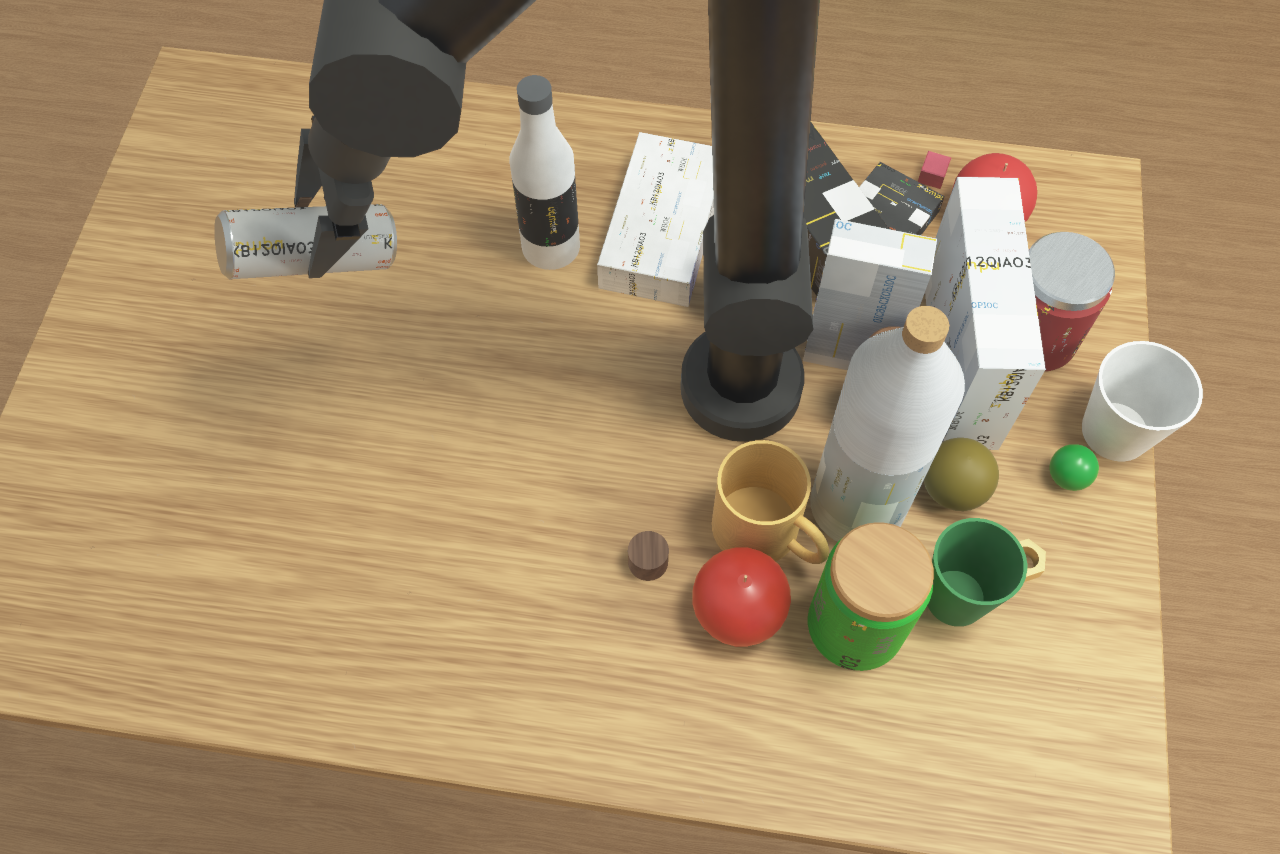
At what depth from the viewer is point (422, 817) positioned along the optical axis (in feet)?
6.293

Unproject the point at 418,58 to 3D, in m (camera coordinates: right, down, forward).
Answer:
(-0.124, -0.206, 0.692)

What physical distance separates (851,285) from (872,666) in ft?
1.081

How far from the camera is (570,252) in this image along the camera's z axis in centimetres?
125.0

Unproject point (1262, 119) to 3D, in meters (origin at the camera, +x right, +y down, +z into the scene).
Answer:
(1.288, -0.636, 2.560)

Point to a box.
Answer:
(659, 221)

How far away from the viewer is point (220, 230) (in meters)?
0.951

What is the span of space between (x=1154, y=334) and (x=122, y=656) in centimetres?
192.1

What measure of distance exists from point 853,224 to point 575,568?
389mm

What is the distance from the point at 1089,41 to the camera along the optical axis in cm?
265.9

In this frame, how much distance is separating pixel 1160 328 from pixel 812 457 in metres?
1.437

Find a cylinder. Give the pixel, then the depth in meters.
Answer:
(648, 555), 1.088 meters

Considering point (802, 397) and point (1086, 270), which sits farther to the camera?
point (802, 397)

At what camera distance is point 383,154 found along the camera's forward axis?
0.759m

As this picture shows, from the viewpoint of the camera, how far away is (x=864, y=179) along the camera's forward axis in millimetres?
1315

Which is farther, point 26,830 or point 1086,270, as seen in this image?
point 26,830

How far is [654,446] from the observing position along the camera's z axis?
1169 mm

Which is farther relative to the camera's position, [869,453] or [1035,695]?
[1035,695]

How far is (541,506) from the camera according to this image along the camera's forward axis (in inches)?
44.91
